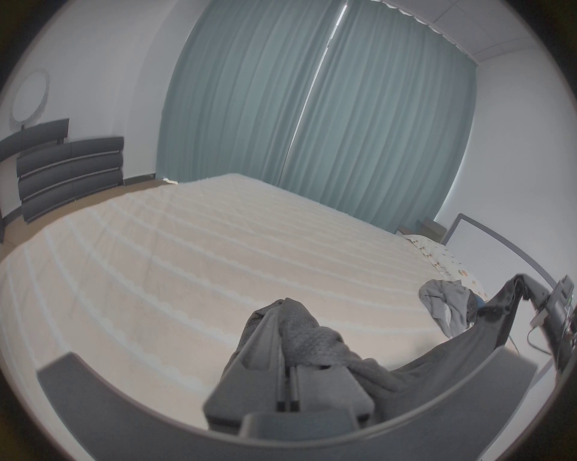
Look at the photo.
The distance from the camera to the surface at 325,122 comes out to 113.8 centimeters.
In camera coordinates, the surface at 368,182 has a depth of 128.8 centimeters.
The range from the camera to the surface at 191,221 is 40.0 centimeters.
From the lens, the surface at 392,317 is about 31.1 centimeters away.
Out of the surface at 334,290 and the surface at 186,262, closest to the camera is the surface at 186,262.
